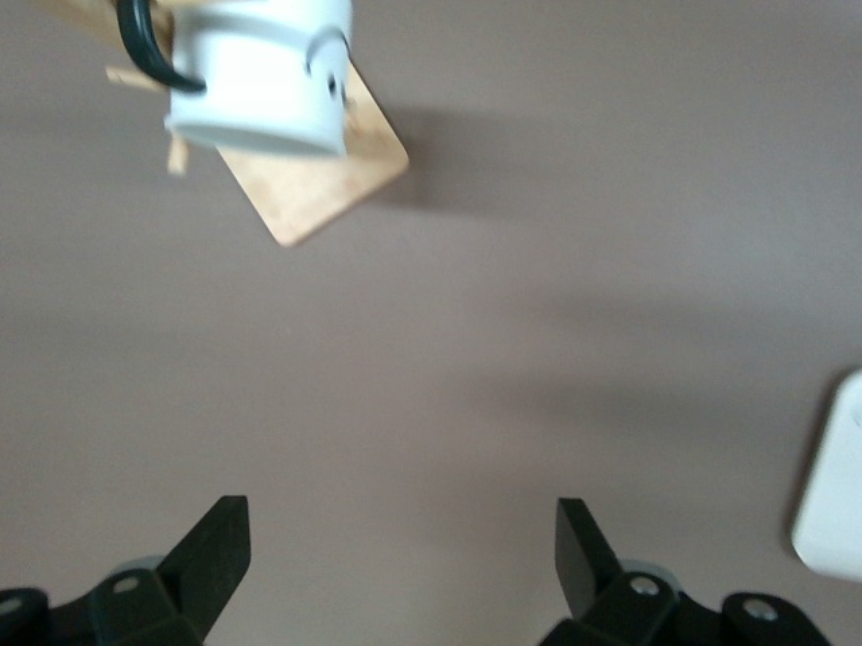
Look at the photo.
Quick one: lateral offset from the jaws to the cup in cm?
left 7.4 centimeters
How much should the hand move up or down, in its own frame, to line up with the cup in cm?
up 17.2 centimeters
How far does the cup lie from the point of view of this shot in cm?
24.5 centimeters
